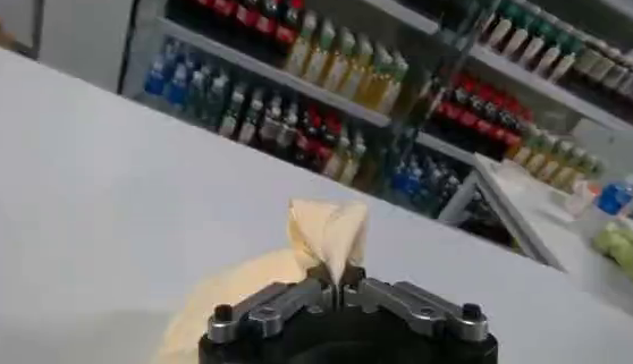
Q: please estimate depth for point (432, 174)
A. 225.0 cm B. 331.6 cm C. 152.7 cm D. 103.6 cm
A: C
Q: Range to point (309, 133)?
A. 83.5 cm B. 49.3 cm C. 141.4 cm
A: C
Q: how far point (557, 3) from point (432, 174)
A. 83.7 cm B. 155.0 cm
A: A
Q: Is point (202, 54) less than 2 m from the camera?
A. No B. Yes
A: B
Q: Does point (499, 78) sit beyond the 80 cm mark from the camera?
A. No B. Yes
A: B
